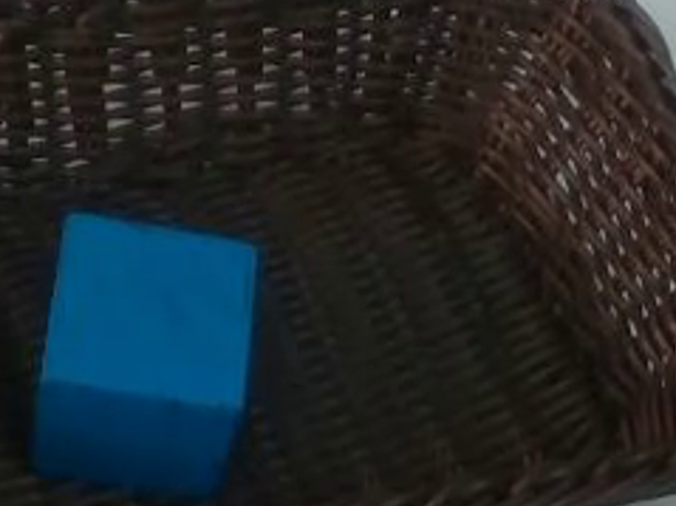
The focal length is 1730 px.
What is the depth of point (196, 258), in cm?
43.4
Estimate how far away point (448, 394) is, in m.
0.50
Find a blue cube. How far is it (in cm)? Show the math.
Location: (145, 351)
Edge pixels: (126, 488), (167, 231)
Size in the image = √((167 - 126)² + (488 - 231)²) = 260 px
Physical size ≈ 6.7 cm
Distance from the camera = focal length · physical size / size in the image = 1730 · 6.7 / 260 = 44.6 cm
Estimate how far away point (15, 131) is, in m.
0.49
